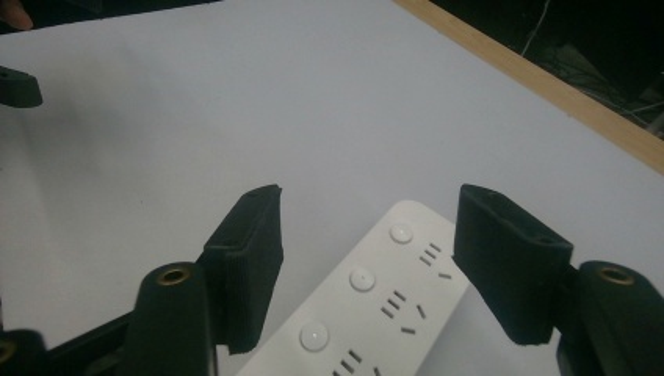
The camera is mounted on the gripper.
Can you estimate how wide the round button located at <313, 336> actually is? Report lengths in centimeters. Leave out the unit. 1.4
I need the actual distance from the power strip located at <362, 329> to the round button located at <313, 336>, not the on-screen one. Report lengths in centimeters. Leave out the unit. 2.6
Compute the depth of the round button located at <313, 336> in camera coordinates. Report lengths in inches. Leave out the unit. 7.0
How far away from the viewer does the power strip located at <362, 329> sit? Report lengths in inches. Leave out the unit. 7.2
